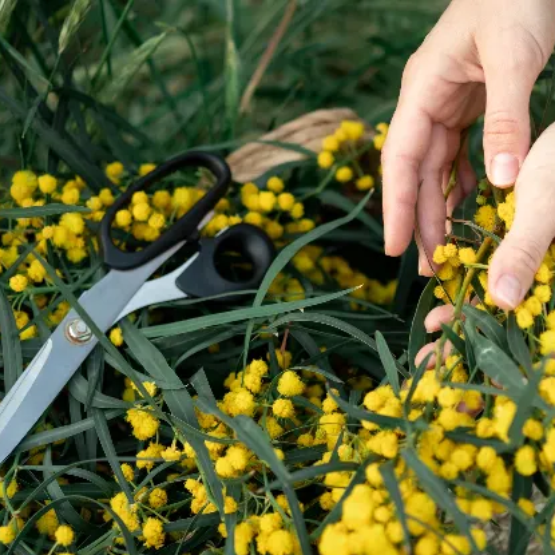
Input: How long is the green leaf at pixel <238, 314>, measured along its longest visible side? Tell me briefly.
Output: 105 mm or so.
